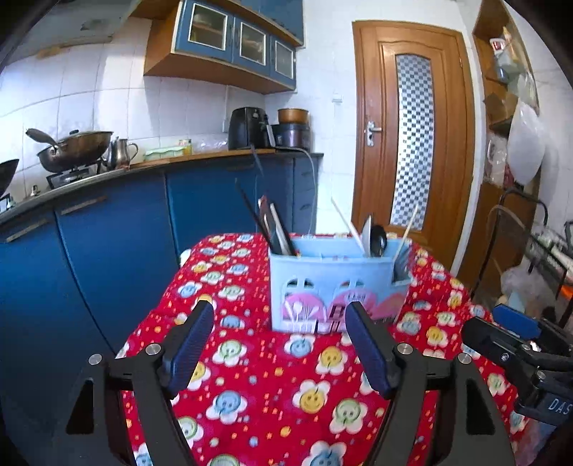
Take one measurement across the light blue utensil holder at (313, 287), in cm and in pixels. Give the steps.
True size ≈ 12.7 cm
Edges: (339, 237), (339, 331)
Size in the image = 331 - 237 = 94 px
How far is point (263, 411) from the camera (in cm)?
17.3
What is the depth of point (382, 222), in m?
1.499
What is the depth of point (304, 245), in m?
0.296
